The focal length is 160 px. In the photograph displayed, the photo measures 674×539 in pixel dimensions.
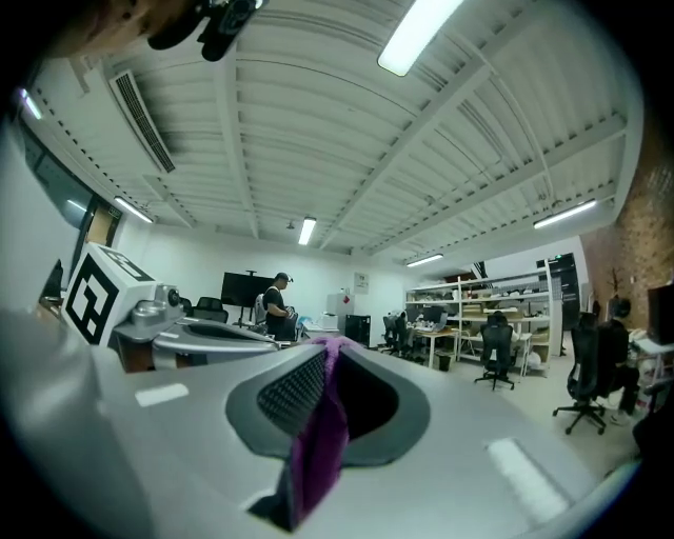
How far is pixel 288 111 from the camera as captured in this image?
138.6 centimetres

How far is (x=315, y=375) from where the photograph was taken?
85 millimetres

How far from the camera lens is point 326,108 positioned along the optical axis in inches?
54.66

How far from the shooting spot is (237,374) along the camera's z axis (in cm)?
5.5
